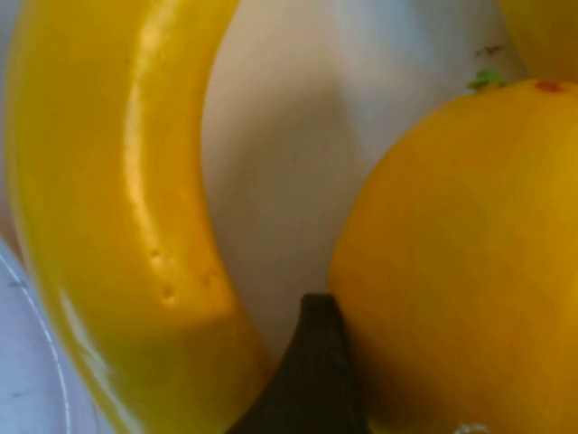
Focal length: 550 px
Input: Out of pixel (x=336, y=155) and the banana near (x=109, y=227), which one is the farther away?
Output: That would be pixel (x=336, y=155).
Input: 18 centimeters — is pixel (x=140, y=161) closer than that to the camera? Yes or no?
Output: Yes.
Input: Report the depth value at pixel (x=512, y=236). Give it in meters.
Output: 0.080 meters.
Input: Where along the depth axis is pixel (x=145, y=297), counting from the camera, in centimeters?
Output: Roughly 9.1 centimeters from the viewpoint.
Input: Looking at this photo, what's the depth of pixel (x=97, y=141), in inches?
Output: Pixel (x=97, y=141) sits about 3.4 inches away.
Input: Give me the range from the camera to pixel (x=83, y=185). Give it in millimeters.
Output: It's roughly 87 millimeters from the lens.
